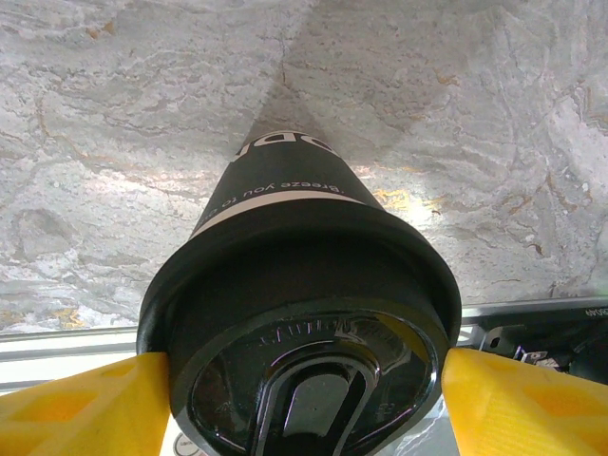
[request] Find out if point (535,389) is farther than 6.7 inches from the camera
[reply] no
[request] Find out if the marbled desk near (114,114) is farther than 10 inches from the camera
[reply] no
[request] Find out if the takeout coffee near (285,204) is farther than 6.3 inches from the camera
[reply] no
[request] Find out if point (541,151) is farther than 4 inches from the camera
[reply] yes
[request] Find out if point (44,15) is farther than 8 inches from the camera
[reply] no
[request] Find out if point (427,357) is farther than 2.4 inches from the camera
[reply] yes
